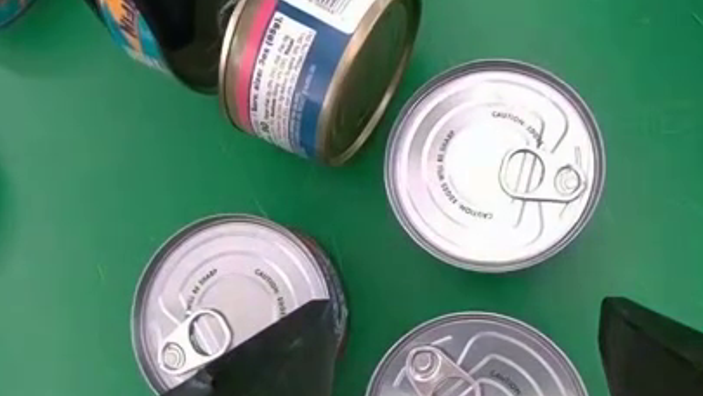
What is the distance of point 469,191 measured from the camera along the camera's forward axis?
219mm

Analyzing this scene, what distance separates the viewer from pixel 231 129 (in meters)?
0.285

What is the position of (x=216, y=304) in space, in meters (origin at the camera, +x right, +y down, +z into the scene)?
(-0.055, 0.044, 0.239)

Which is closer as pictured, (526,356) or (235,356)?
(235,356)

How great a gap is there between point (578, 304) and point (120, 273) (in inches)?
8.46

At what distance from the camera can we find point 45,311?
291 mm

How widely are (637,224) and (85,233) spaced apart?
26.1cm

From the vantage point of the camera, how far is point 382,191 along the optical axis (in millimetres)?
260

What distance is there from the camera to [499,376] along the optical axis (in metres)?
0.204

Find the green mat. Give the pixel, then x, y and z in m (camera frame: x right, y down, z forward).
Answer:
[691,143], at (0.147, -0.024, 0.231)

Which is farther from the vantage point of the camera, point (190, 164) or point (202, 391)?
point (190, 164)

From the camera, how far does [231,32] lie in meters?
0.199

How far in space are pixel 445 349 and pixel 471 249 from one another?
0.131 feet

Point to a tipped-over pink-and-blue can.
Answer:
(313, 46)

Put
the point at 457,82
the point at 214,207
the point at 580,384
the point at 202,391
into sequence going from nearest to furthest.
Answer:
the point at 202,391, the point at 580,384, the point at 457,82, the point at 214,207

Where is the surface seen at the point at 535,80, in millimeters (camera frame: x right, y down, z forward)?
(73, -47, 221)

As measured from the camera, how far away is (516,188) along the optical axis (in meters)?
0.216

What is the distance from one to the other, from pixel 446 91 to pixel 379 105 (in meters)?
0.032

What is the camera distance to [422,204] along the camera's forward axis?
8.69 inches
